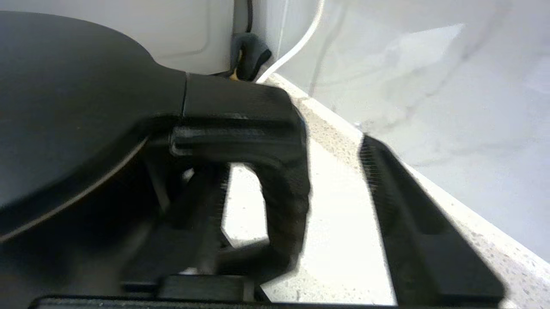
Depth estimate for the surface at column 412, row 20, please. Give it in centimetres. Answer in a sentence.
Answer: The z-distance from the camera to the surface at column 412, row 20 is 26.6 centimetres.
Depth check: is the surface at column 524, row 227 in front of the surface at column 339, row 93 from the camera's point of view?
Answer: Yes.
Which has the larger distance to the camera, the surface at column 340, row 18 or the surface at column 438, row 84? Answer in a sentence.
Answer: As for the surface at column 340, row 18 and the surface at column 438, row 84, the farther away is the surface at column 340, row 18.
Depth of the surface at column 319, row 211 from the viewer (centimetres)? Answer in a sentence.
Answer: From the viewpoint of this photo, the surface at column 319, row 211 is 30.0 centimetres away.
